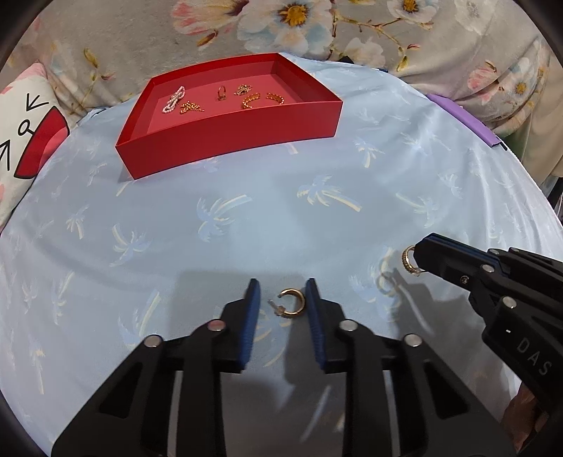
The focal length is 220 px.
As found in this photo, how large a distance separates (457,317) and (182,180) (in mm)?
261

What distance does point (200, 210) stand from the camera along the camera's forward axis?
6.51 inches

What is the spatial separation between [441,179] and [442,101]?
0.476m

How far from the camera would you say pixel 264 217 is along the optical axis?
162mm

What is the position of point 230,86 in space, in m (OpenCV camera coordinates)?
(-0.090, -0.250, 0.314)

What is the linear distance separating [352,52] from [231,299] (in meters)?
0.614

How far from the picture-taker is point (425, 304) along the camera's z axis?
119 millimetres

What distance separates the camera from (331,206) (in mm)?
170

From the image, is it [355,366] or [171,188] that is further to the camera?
[171,188]

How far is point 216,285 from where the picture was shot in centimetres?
12.9

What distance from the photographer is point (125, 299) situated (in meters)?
0.116

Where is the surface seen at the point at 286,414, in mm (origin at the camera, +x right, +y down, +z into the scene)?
(3, 98, 83)

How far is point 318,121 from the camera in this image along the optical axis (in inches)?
8.34

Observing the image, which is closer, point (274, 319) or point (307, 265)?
point (274, 319)

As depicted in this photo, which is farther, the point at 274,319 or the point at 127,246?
the point at 127,246

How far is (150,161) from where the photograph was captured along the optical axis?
0.183 m

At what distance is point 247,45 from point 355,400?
1.880 feet

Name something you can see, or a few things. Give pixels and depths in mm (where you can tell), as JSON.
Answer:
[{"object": "red tray", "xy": [229, 137], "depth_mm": 196}, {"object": "blue sheet", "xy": [246, 197], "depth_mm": 175}, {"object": "plain hoop earring", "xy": [292, 303]}]
